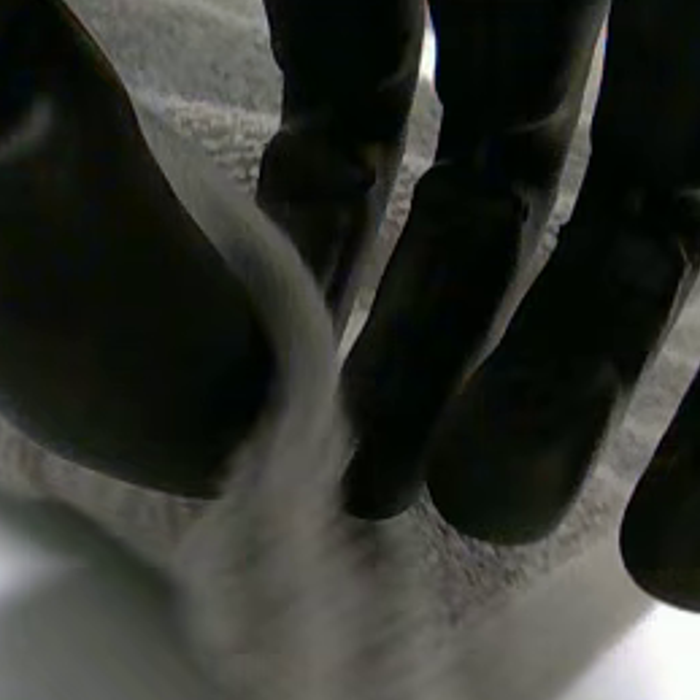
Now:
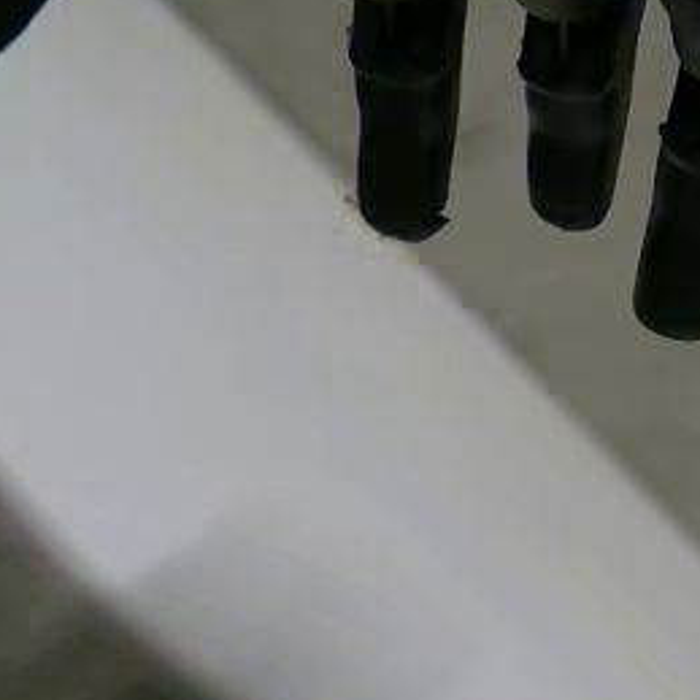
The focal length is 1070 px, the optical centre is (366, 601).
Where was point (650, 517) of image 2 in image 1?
out of view
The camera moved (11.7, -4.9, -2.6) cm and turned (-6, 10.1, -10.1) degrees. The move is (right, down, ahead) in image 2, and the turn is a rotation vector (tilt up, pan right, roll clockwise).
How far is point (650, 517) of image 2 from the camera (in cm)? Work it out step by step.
Same point in image 1: out of view, so can't triangulate
Estimated depth: about 64.0 cm
